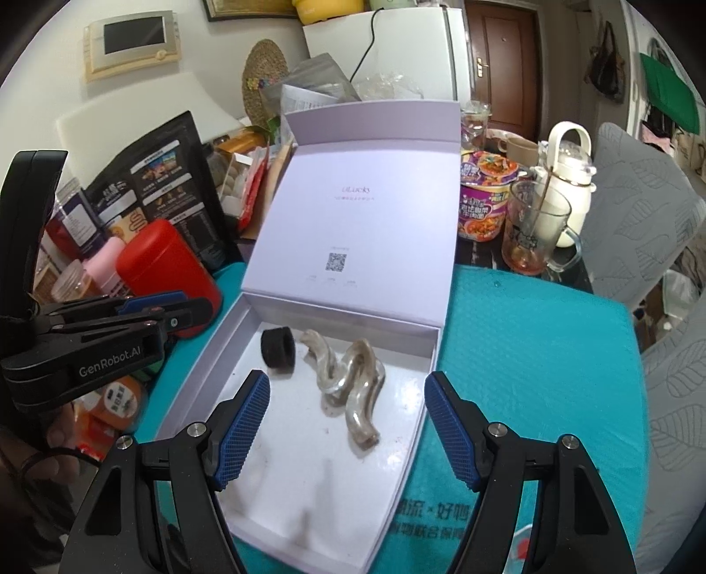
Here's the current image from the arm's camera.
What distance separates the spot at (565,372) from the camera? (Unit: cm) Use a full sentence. Looking through the camera, the spot at (565,372) is about 20.8 cm away.
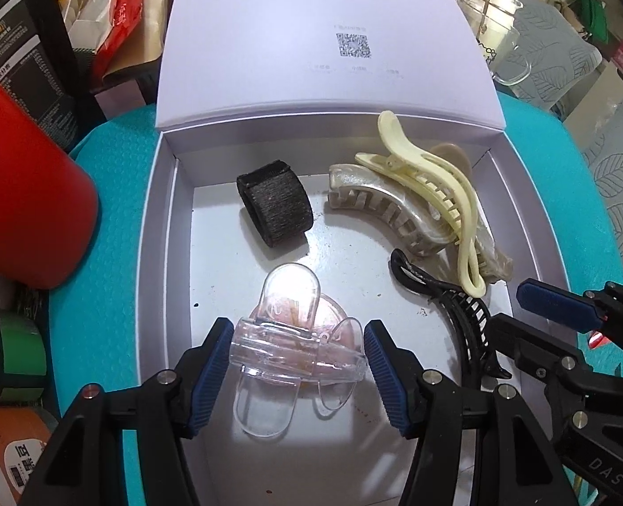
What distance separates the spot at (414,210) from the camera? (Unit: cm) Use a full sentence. Looking through the camera, the spot at (414,210) is about 13.4 cm away.
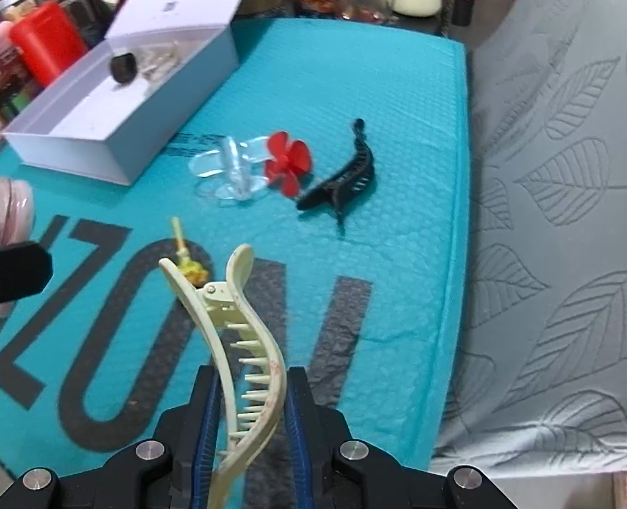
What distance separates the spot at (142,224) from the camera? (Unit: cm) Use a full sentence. Looking through the camera, the spot at (142,224) is about 29.3 cm away.
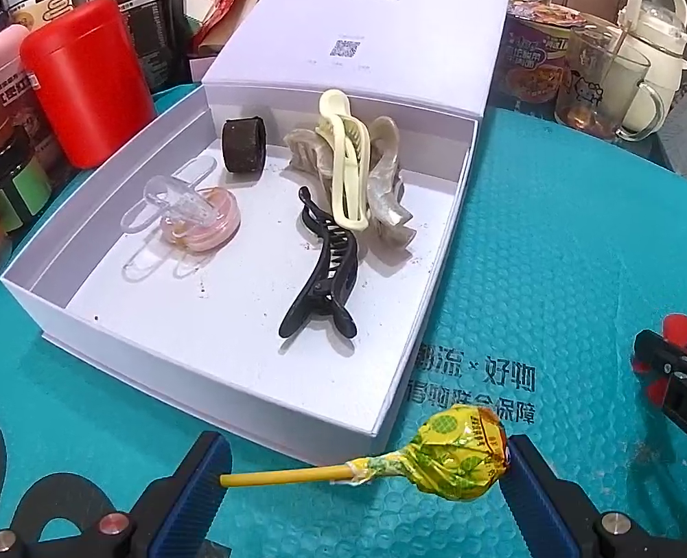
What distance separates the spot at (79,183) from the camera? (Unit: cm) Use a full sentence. Looking through the camera, the spot at (79,183) is about 33.3 cm away.
